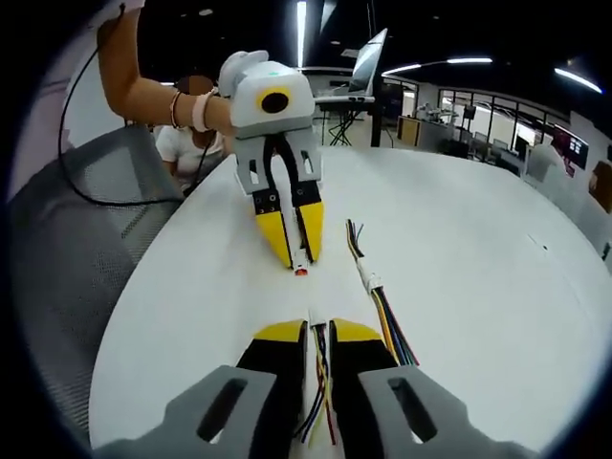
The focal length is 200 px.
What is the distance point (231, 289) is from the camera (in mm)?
152

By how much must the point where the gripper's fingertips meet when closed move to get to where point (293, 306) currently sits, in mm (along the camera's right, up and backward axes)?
(-26, -2, -14)

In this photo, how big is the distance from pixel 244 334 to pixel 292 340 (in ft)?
0.19

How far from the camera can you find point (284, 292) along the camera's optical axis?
152 mm

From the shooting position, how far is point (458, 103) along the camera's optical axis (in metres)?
3.77

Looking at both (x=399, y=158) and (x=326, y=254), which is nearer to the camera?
(x=326, y=254)

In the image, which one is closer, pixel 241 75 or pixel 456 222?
pixel 241 75

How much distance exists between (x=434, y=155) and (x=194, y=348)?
0.76m

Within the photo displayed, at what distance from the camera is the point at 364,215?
243mm

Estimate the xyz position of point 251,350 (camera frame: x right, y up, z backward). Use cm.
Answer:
(-2.6, -5.1, -7.1)

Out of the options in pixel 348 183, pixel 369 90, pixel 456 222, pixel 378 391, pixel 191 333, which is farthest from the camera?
pixel 369 90

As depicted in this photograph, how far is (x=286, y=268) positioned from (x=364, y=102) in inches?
20.35

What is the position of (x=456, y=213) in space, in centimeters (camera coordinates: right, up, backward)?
(22.1, 2.5, -25.0)

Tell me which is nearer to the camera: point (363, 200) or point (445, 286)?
point (445, 286)

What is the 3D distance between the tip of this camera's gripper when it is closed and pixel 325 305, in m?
0.01

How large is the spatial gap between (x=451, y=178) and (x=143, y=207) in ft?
2.02

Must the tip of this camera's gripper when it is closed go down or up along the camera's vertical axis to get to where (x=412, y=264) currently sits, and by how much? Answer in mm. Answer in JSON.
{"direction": "up", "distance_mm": 23}

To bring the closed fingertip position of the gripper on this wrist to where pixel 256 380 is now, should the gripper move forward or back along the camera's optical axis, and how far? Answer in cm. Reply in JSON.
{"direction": "back", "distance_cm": 7.6}

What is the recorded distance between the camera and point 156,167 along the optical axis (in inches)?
9.69

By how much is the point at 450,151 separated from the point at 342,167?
4977 millimetres

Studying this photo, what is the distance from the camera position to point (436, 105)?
14.565 ft

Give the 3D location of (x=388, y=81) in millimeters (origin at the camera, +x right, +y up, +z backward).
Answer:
(2396, 4704, -4721)

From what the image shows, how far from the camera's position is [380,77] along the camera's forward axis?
0.44 meters

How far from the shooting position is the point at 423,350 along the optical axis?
104 millimetres

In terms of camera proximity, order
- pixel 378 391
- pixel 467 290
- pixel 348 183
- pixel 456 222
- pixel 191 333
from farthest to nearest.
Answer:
1. pixel 348 183
2. pixel 456 222
3. pixel 467 290
4. pixel 191 333
5. pixel 378 391

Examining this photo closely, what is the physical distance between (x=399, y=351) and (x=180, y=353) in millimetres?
151

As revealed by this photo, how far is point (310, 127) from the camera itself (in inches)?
7.21
